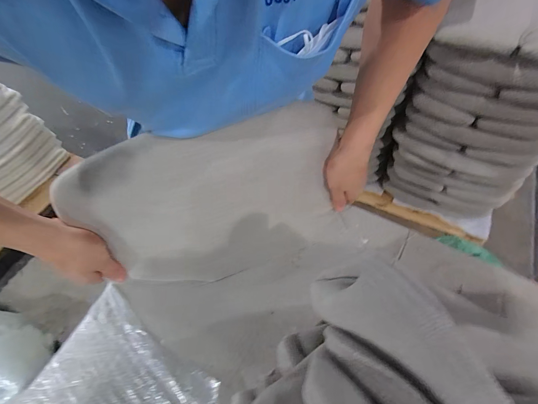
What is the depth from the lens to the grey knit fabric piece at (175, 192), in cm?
41.3
